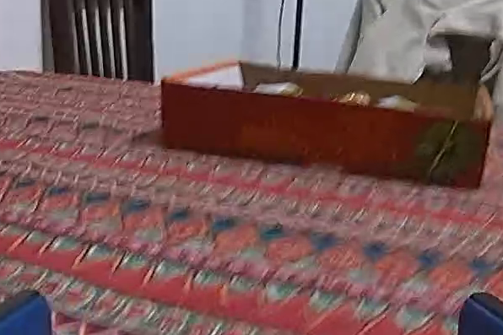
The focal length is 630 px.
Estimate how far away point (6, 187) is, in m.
0.479
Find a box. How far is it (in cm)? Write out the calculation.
Location: (215, 109)
Edges: (161, 105), (488, 137)
Apparent size = √((488 - 161)² + (137 - 105)²) = 329 px
True size ≈ 31.9 cm
Distance from the camera = focal length · true size / apparent size = 630 · 31.9 / 329 = 61.1 cm
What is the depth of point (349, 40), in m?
1.591
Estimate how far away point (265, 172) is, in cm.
57.4
